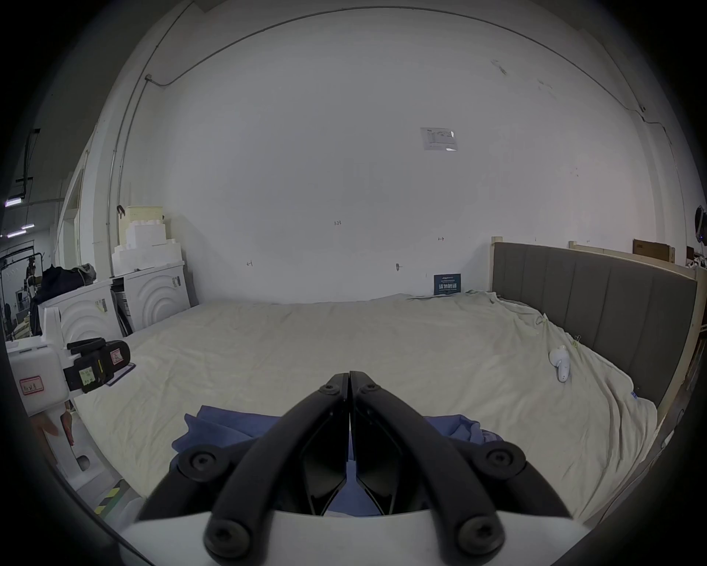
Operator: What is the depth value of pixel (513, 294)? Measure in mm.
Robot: Approx. 818 mm
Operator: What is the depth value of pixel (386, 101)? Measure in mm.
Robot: Approx. 982 mm
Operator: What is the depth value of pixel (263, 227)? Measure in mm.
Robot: Approx. 1250 mm
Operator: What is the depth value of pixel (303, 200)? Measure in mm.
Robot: Approx. 1186 mm
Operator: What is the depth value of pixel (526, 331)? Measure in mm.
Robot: Approx. 550 mm
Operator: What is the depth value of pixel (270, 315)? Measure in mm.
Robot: Approx. 1018 mm
